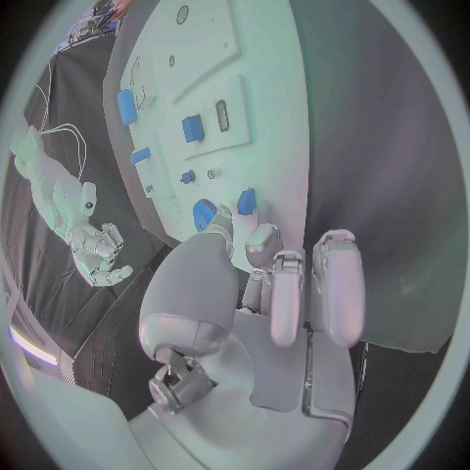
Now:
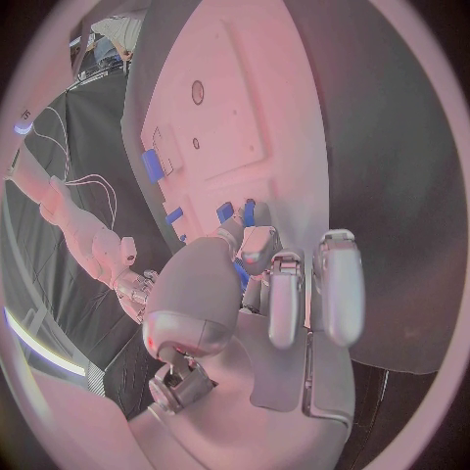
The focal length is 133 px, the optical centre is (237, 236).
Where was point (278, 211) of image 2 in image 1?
[251, 113]
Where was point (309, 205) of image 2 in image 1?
[287, 99]
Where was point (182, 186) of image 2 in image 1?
[153, 123]
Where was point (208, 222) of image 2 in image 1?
[174, 158]
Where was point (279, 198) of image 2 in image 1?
[253, 97]
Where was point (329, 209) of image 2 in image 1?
[310, 104]
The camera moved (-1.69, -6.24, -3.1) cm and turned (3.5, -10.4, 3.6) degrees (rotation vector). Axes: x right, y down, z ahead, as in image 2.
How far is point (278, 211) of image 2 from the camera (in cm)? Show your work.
Same point in image 1: (251, 113)
Lens distortion: too large to triangulate
Depth by eye ≈ 13.2 cm
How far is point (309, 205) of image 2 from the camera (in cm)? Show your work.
Same point in image 1: (287, 99)
Lens distortion: too large to triangulate
Depth by eye ≈ 10.8 cm
